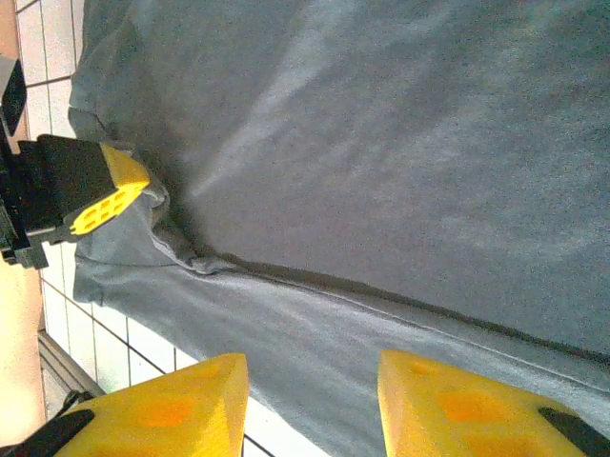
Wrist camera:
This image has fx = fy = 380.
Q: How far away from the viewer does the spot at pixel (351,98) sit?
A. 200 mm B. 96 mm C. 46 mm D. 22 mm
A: A
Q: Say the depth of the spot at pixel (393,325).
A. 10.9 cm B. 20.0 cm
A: B
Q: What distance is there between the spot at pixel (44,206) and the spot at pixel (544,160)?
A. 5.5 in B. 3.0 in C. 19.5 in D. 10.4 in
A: D
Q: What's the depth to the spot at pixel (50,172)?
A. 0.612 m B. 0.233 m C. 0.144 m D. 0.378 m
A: B
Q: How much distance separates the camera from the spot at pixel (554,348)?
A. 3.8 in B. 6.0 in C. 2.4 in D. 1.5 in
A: B
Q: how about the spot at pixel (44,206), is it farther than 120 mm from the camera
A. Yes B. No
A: A
